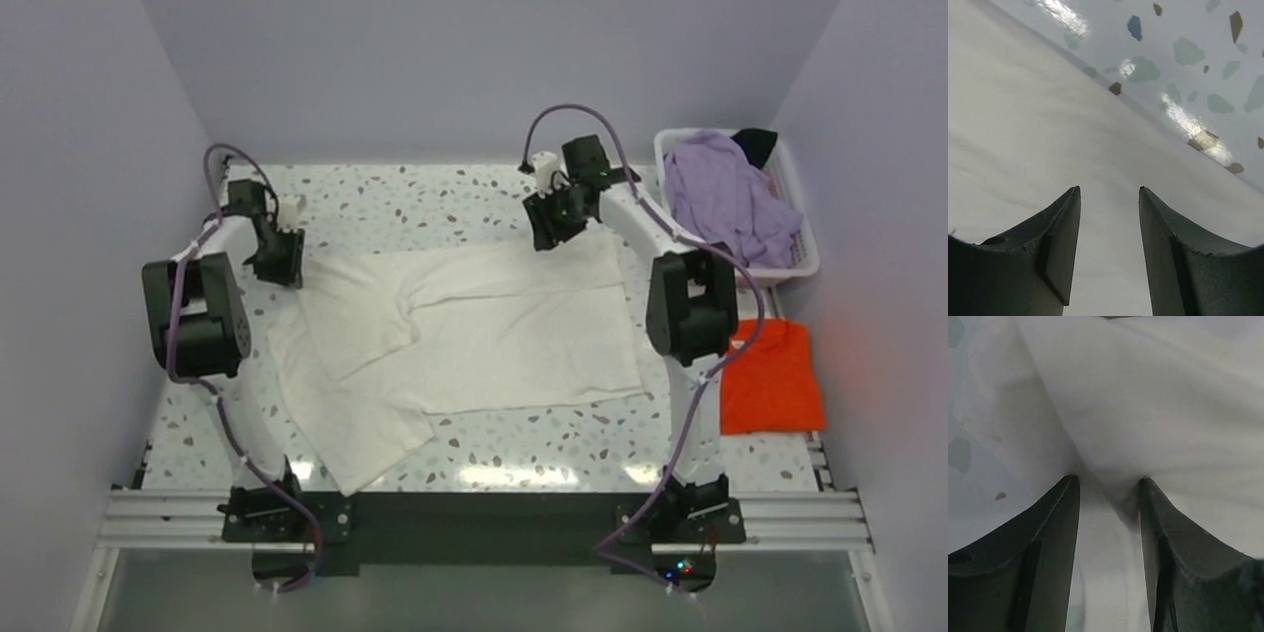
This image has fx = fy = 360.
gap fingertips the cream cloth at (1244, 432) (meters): 0.060
